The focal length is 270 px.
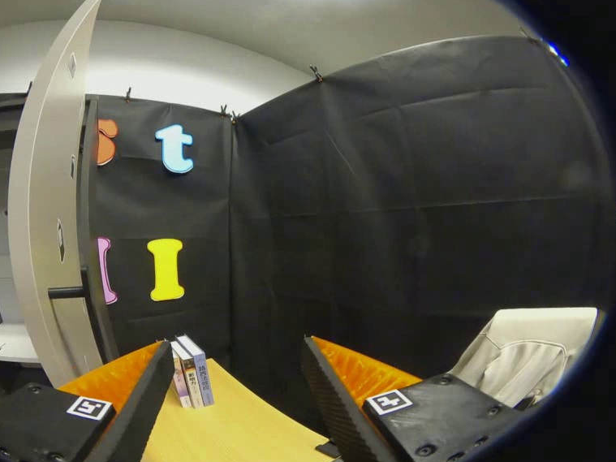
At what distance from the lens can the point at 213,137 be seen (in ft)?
4.147

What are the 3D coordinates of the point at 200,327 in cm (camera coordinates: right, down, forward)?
(-47.8, 52.5, 107.4)

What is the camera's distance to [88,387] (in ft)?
0.197

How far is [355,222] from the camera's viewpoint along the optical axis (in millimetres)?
839

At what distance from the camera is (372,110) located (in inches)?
31.11

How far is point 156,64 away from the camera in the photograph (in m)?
1.053

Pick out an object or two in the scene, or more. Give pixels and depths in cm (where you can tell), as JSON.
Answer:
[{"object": "cabinet door", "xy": [49, 196]}, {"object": "books", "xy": [191, 374], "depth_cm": 53.0}]

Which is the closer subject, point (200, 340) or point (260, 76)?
point (200, 340)

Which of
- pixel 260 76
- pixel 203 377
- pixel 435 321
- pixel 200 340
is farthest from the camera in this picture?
pixel 260 76

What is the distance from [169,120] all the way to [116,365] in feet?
4.383

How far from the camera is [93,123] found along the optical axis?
0.343 metres

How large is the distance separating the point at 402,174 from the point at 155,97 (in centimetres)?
125.9

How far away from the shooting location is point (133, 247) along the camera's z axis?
0.871 metres

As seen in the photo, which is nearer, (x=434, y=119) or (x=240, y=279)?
(x=434, y=119)

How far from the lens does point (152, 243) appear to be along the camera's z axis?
0.943 m

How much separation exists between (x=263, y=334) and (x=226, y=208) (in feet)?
2.384

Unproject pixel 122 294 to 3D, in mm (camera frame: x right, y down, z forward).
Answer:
(-711, 299, 810)

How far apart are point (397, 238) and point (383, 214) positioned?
9.0 cm
